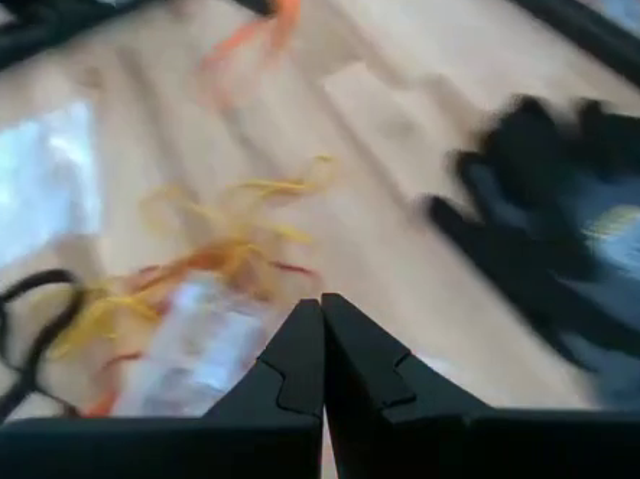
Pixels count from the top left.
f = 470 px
lens-to-spot at (302, 49) distance:
432 millimeters
true distance the spot at (302, 49) to the spot at (322, 244):
211 millimeters
distance camera to the spot at (322, 244):
320 millimeters
measured depth of the spot at (545, 417):
38 millimeters
the spot at (179, 359) camera distance:
263 millimeters
the spot at (269, 64) depth:
428 millimeters
the spot at (604, 325) camera range:
257 millimeters
